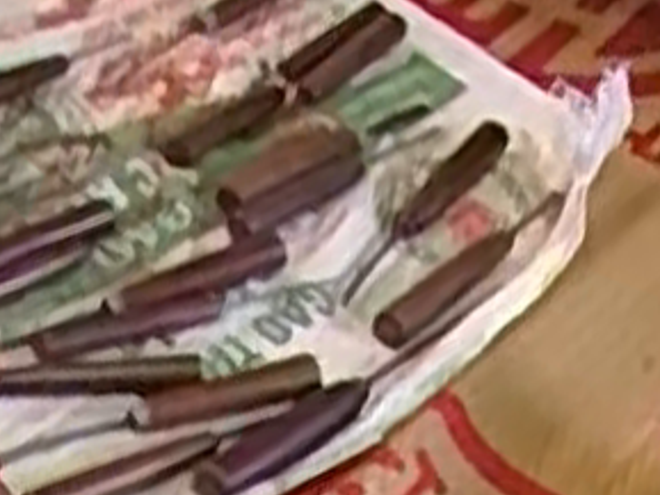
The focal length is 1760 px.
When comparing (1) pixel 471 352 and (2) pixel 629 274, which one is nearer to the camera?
(1) pixel 471 352

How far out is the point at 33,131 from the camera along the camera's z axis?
1.04 m

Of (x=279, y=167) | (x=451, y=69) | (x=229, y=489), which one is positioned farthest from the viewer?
(x=451, y=69)

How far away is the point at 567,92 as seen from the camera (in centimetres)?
108.7

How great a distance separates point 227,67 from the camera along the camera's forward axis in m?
1.13

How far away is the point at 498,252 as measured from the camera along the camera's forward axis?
1.02m

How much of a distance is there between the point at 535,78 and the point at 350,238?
0.705 ft

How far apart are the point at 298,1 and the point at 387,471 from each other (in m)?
0.43

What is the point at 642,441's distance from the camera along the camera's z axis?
3.057 ft

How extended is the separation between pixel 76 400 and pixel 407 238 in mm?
237

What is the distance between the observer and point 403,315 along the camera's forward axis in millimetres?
974

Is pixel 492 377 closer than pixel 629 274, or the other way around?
pixel 492 377

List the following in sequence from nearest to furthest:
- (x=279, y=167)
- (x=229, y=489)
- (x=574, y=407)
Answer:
(x=229, y=489) → (x=574, y=407) → (x=279, y=167)

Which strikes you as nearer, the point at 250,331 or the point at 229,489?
the point at 229,489

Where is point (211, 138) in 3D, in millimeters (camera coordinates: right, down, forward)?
(-71, -66, 1054)

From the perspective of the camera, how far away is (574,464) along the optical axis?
92.3 cm

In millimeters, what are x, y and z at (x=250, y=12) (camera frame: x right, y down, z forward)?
(-54, -159, 1197)

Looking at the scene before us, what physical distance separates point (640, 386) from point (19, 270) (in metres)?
0.34

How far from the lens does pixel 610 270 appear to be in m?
1.04

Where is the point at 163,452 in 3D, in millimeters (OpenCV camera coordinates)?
(-83, 102, 871)

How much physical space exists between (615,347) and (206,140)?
0.27 m

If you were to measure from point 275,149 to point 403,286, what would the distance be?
119mm

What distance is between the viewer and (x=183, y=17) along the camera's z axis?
3.717ft
